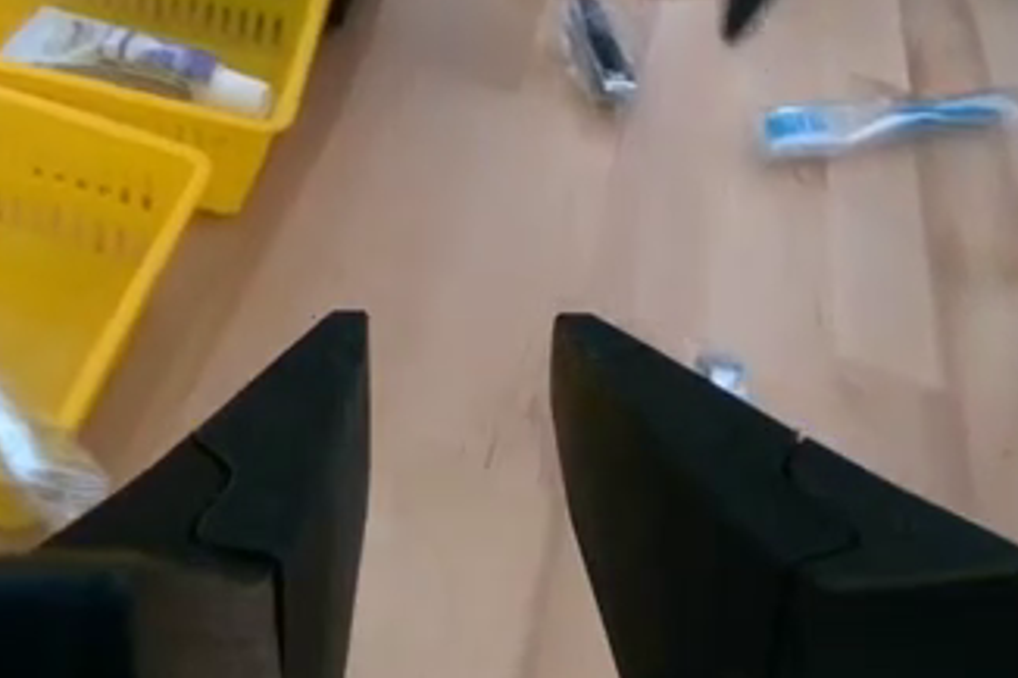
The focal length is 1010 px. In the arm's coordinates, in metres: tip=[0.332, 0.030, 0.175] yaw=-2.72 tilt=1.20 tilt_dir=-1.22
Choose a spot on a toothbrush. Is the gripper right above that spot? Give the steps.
Toothbrush: at (57, 476)
Spot straight below the gripper: below the image
Error right in the image ≈ -0.056 m
Error up in the image ≈ 0.048 m
Image right, in the arm's axes = (cos(yaw), sin(yaw)) = (cos(-2.72), sin(-2.72)) = (-0.912, -0.409)
Image up, in the arm's axes = (-sin(yaw), cos(yaw)) = (0.409, -0.912)
Move = error right × image right + error up × image up = -0.056 × (-0.912, -0.409) + 0.048 × (0.409, -0.912) = (0.071, -0.021) m
New position = tip + move = (0.332, 0.030) + (0.071, -0.021) = (0.403, 0.009) m
Distance to move = √(0.071² + (-0.021)²) = 0.074 m
Lined up (within 0.02 m)? 0.074 ≥ 0.02, so no
